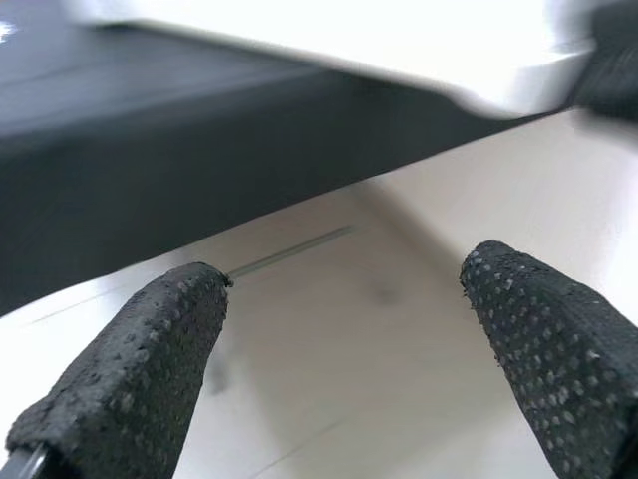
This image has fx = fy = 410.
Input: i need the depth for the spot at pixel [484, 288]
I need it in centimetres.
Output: Approximately 8.9 cm
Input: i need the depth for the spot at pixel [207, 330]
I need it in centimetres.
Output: Approximately 8.7 cm
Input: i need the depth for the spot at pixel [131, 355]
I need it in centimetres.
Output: Approximately 6.2 cm
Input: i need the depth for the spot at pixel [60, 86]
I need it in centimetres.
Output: Approximately 25.5 cm
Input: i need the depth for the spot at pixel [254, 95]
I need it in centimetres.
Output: Approximately 25.8 cm
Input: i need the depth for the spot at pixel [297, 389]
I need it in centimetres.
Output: Approximately 81.3 cm
